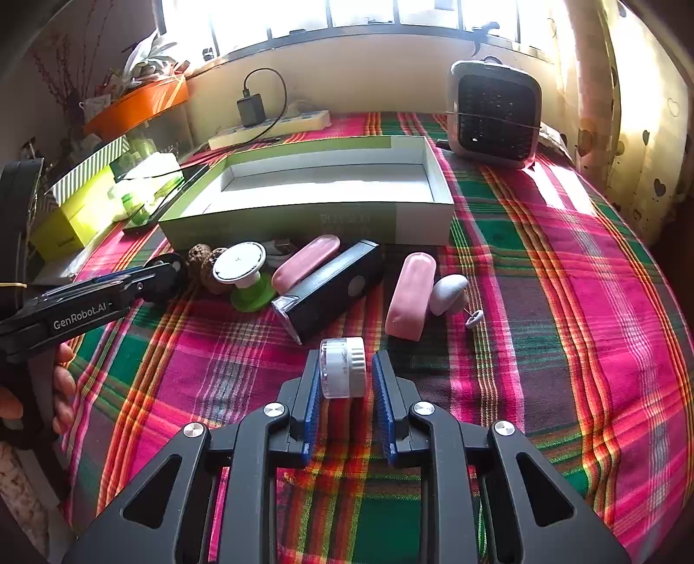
Operator: From this vantage point, how far off is the small white jar at column 343, row 369?
[1] 22.1 centimeters
[2] 10.4 centimeters
Robot: [2] 10.4 centimeters
Operator: How far do you reckon the small white jar at column 343, row 369 is from the white-topped green spool at column 245, row 278?
[1] 7.5 centimeters
[2] 3.4 centimeters
Robot: [1] 7.5 centimeters
Operator: Distance of the open green-and-white box at column 304, row 217 from the lens?
[1] 17.5 centimeters
[2] 4.9 centimeters
[3] 11.5 centimeters
[4] 7.5 centimeters
Robot: [1] 17.5 centimeters
Operator: Less than 7 centimeters between the lens and point column 538, row 413?
[1] Yes
[2] No
Robot: [2] No
Operator: Which is farther out, point column 296, row 160 or the black flashlight-like block at column 334, row 289?
[1] point column 296, row 160
[2] the black flashlight-like block at column 334, row 289
Robot: [1] point column 296, row 160
Operator: Looking at this photo, what's the depth of point column 443, row 335?
[1] 13.6 centimeters
[2] 19.4 centimeters
Robot: [1] 13.6 centimeters
Operator: If you measured from the camera, would the white-topped green spool at column 245, row 278 or point column 264, row 179 be closer?
[1] the white-topped green spool at column 245, row 278
[2] point column 264, row 179
Robot: [1] the white-topped green spool at column 245, row 278
